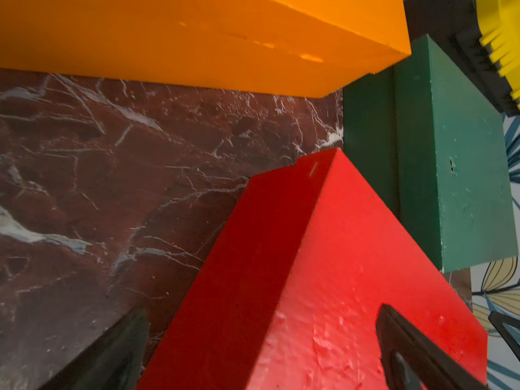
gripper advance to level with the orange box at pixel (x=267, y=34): 13 cm
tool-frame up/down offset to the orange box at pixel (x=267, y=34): 10 cm up
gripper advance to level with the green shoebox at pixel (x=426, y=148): 19 cm
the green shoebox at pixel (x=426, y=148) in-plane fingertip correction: 18 cm to the right, then 0 cm up
